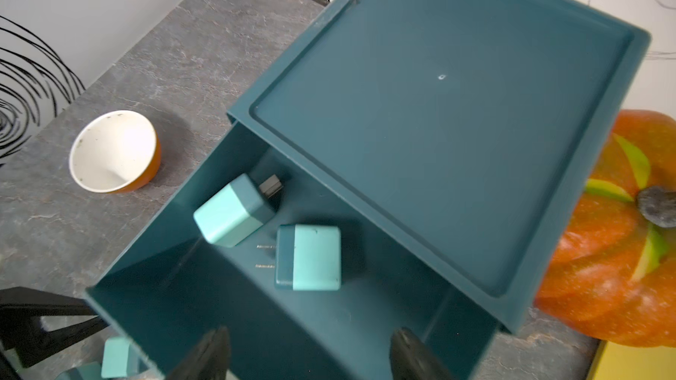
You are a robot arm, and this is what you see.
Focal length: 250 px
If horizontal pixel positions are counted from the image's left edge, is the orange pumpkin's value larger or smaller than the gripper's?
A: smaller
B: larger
B
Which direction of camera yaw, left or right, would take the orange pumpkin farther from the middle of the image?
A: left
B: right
A
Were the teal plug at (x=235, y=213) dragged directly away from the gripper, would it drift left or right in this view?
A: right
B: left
B
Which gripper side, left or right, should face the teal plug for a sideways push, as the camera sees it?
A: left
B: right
A
